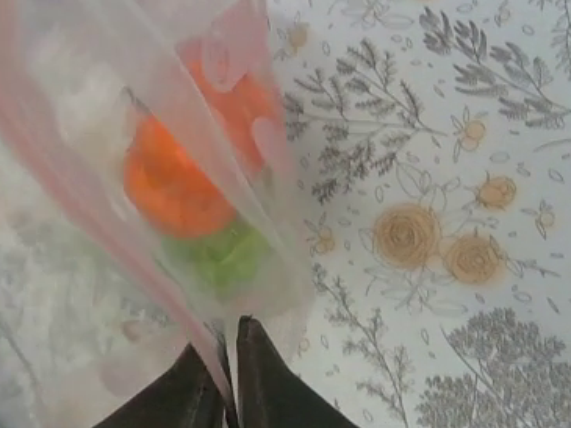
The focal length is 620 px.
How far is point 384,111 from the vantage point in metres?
0.391

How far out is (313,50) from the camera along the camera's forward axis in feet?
1.380

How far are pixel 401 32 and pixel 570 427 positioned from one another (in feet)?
0.807

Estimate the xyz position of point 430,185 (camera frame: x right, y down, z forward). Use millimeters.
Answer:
(85, -16, 370)

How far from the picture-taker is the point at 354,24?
0.410 m

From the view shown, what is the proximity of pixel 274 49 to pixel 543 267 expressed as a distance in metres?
0.227

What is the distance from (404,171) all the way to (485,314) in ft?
0.316

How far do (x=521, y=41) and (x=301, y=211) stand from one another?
0.161 m

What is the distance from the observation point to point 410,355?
1.176 feet

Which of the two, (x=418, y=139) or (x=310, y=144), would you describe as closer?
(x=418, y=139)

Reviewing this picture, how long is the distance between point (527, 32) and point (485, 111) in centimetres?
4.9

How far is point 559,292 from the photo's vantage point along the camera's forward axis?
33.0cm

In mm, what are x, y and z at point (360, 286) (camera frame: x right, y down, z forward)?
(45, 45, 379)

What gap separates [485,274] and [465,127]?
0.086m

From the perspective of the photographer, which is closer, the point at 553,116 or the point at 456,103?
the point at 553,116

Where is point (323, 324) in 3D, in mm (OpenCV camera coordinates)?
(23, 69, 386)

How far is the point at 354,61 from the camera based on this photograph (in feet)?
1.329

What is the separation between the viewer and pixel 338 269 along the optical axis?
387 millimetres

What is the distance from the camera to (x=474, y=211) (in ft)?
1.170

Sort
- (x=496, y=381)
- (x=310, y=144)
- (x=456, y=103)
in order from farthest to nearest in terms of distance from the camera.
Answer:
(x=310, y=144) → (x=456, y=103) → (x=496, y=381)

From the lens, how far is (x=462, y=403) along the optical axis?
1.120 ft

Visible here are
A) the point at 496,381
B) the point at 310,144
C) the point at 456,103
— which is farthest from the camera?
the point at 310,144

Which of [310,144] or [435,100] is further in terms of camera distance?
[310,144]
